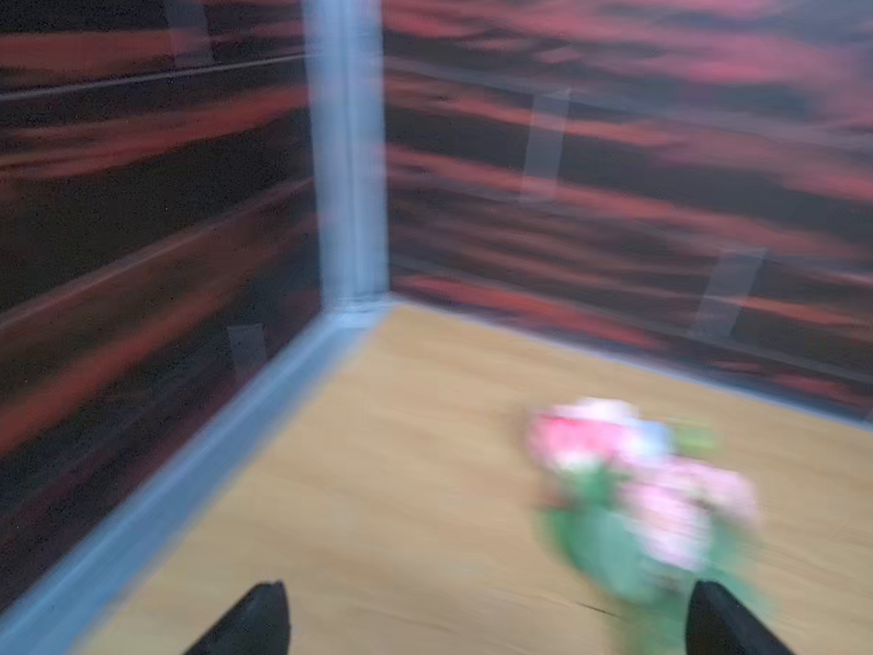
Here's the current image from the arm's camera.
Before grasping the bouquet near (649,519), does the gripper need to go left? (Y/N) N
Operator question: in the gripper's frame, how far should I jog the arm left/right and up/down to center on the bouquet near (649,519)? 5.4 inches right, 7.9 inches down
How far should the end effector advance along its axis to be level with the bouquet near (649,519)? approximately 8.2 inches
